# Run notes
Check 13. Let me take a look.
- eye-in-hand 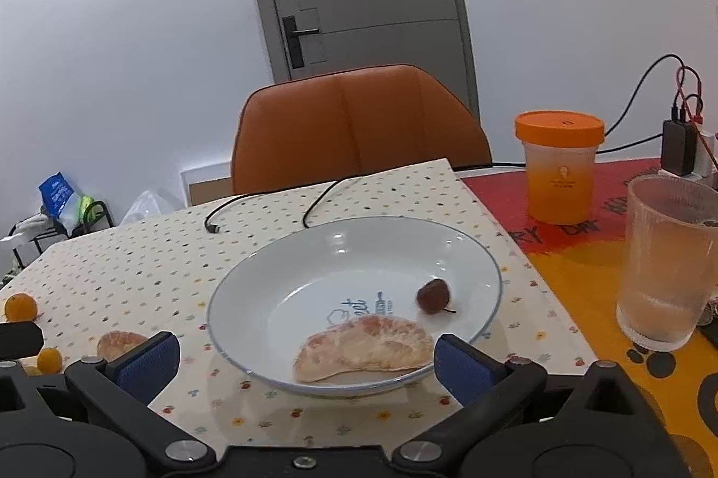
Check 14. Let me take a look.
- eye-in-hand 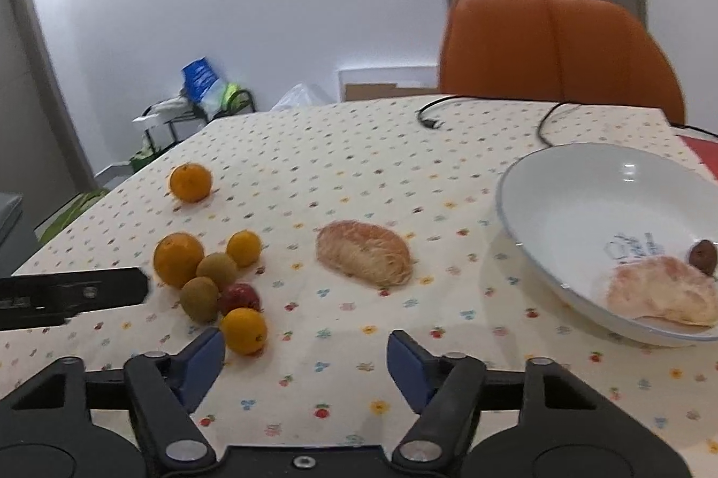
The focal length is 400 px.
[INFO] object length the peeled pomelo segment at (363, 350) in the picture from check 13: 8.3 cm
